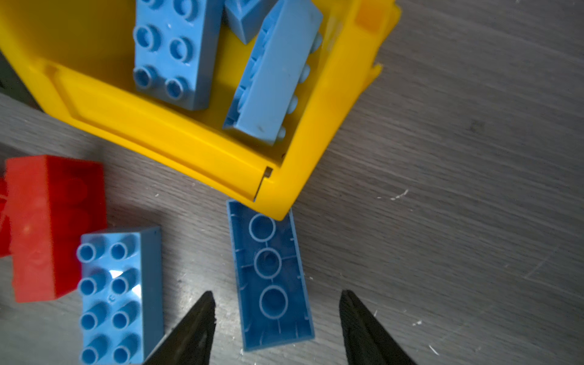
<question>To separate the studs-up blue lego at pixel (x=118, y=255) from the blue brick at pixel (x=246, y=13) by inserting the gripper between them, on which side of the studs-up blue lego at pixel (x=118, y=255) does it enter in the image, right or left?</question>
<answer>right</answer>
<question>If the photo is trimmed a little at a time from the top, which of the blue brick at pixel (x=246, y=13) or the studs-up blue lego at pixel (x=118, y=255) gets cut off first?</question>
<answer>the blue brick</answer>
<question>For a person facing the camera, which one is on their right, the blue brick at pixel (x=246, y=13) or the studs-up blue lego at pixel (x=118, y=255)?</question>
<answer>the studs-up blue lego</answer>
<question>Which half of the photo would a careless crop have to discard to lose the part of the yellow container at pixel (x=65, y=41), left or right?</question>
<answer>left</answer>
